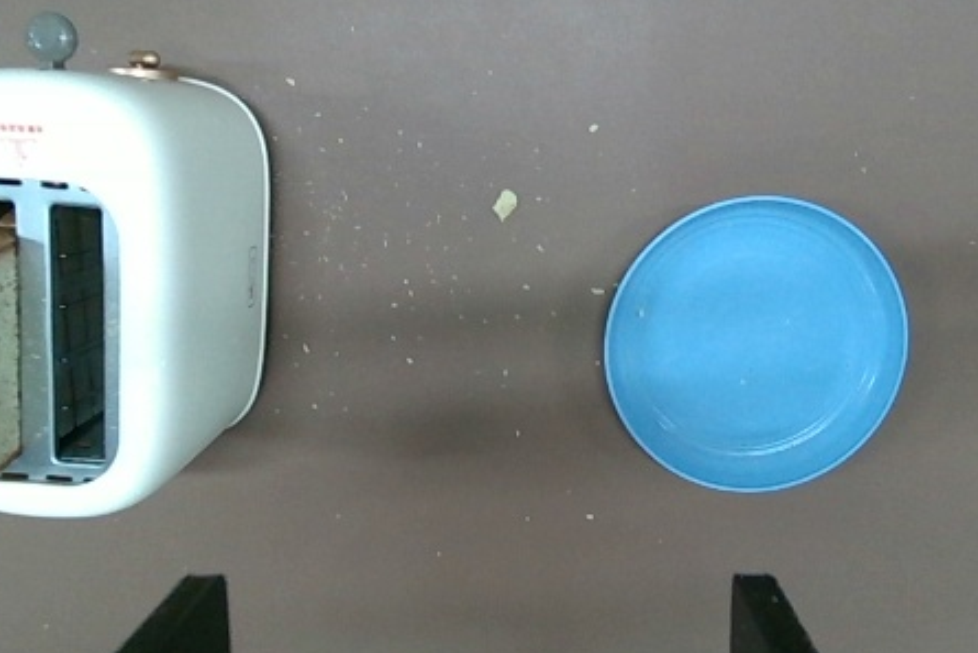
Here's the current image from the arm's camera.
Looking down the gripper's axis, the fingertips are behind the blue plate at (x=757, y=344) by 40.6 centimeters.
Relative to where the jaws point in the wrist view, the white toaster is 3.3 centimeters up.
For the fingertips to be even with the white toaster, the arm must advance 24.6 centimeters.
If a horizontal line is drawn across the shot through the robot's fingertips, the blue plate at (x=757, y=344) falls above it.
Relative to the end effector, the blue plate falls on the right.
